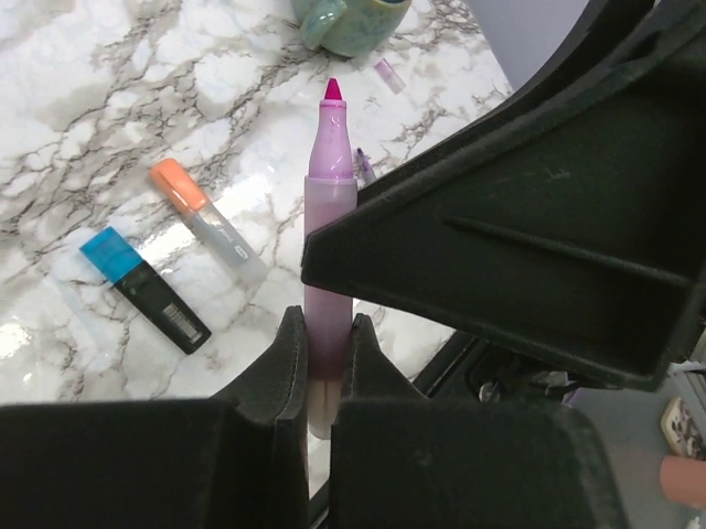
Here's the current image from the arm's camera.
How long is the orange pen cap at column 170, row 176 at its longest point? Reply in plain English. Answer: Best guess, 4.4 centimetres.
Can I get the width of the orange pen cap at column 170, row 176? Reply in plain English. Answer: About 2.2 centimetres, judging by the image.
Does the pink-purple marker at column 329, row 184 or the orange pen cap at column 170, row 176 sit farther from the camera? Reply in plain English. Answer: The orange pen cap is the farther one.
